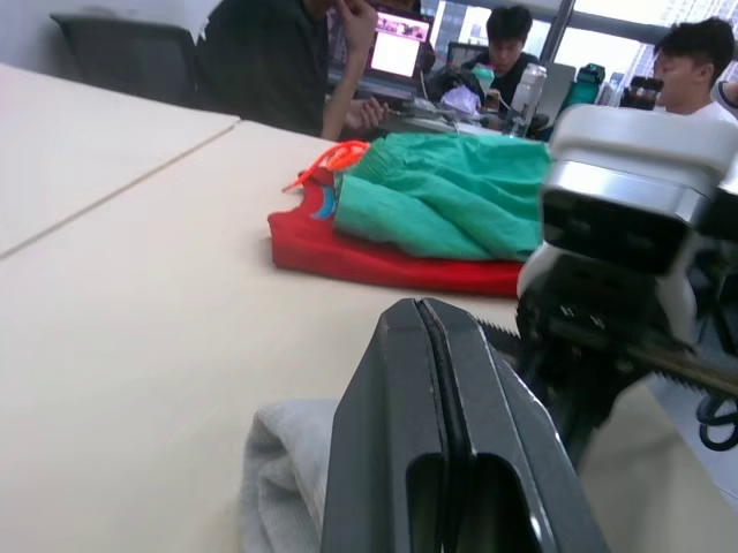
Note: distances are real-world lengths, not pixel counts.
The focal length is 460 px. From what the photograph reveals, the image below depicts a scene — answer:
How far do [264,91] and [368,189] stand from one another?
71.1cm

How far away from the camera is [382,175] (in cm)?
36.4

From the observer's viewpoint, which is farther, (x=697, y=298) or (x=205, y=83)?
(x=205, y=83)

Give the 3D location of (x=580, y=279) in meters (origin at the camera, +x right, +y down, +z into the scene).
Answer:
(0.077, 0.002, 0.163)

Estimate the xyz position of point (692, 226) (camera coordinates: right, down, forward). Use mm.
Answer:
(89, -13, 122)

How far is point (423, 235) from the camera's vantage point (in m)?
0.334

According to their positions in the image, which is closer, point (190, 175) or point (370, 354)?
point (370, 354)

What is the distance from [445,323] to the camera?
79 mm

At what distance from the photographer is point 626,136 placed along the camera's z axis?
0.133 m

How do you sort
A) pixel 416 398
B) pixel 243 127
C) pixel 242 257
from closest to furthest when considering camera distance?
1. pixel 416 398
2. pixel 242 257
3. pixel 243 127

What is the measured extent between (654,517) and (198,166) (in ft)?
1.488

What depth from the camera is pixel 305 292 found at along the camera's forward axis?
296 millimetres

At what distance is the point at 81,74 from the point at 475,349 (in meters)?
0.980

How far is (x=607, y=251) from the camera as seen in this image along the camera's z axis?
0.143m

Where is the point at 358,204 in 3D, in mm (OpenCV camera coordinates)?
(-7, -50, 324)

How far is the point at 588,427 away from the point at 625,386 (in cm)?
2.0

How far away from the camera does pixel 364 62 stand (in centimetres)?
97.5

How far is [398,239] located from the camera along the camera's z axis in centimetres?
33.1

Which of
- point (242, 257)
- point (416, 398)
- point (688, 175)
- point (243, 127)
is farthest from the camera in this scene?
point (243, 127)

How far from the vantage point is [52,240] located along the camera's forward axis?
0.905 feet

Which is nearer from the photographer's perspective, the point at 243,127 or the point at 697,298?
the point at 697,298

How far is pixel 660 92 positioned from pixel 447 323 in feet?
4.402
